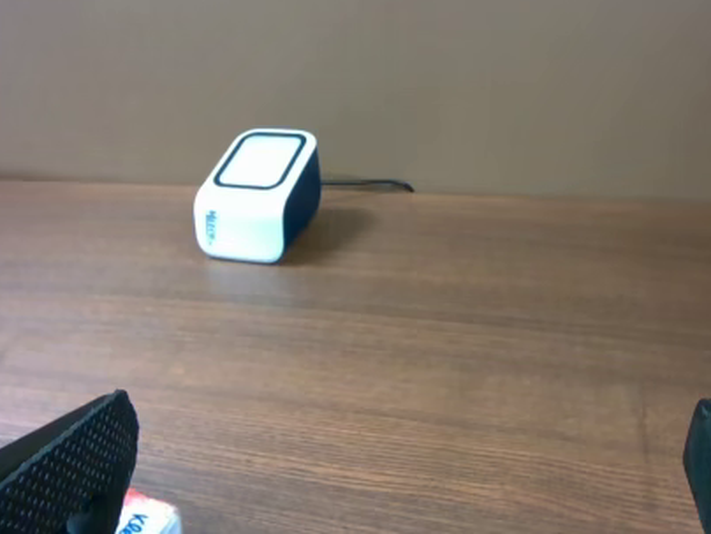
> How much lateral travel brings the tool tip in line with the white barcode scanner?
The TCP must translate sideways to align with the white barcode scanner, by 13.6 centimetres to the left.
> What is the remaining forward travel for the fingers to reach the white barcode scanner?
The white barcode scanner lies ahead of the gripper tips, along the gripper axis, by 39.1 centimetres.
